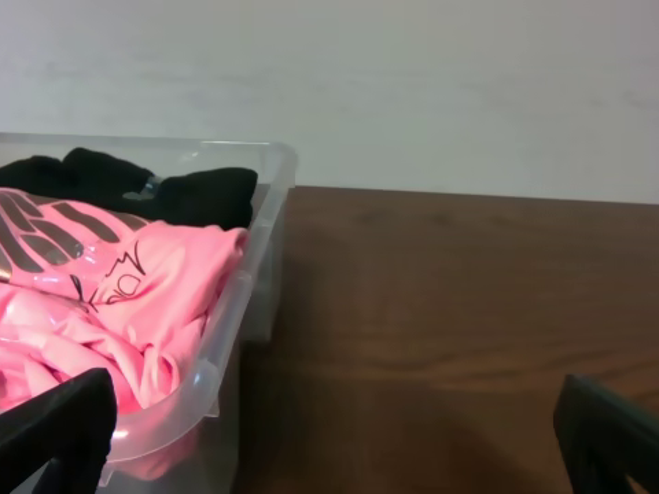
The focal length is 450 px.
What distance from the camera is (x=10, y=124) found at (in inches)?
24.15

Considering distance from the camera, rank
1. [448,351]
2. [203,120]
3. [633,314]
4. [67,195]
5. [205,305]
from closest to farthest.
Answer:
[205,305] → [67,195] → [448,351] → [633,314] → [203,120]

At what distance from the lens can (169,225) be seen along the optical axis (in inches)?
9.35

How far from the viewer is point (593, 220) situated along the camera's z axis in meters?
0.546

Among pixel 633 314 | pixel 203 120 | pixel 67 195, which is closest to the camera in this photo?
pixel 67 195

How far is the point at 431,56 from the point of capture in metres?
0.519

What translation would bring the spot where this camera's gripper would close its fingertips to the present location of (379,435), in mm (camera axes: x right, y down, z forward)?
(31, 85, 187)

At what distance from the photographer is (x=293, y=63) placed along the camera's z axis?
534 mm

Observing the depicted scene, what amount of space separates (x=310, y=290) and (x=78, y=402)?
1.092 feet

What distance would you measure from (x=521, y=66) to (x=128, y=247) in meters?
0.487

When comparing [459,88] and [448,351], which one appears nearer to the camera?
[448,351]

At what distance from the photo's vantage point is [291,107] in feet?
1.846

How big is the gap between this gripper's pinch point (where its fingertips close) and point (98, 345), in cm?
13.1

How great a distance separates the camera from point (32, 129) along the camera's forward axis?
61.3cm

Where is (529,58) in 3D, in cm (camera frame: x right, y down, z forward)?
(23.2, -21.9, 51.0)

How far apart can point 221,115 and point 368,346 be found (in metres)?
0.375

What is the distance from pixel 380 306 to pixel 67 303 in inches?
10.12

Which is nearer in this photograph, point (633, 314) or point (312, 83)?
point (633, 314)

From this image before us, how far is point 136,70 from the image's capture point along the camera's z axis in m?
0.557

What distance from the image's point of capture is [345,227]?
1.711 feet

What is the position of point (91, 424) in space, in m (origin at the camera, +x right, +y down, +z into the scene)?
(-0.046, 0.034, 0.086)

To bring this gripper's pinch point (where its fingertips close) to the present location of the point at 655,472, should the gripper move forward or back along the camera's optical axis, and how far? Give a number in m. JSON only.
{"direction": "back", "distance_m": 0.029}

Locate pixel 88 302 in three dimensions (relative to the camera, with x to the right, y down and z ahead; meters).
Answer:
(-0.111, 0.026, 0.206)

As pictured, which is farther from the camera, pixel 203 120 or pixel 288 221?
pixel 203 120

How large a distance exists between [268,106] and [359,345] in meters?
0.347

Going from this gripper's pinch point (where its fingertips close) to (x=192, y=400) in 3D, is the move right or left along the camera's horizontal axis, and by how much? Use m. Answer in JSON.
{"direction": "left", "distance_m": 0.047}

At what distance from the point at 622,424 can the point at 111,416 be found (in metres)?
0.098
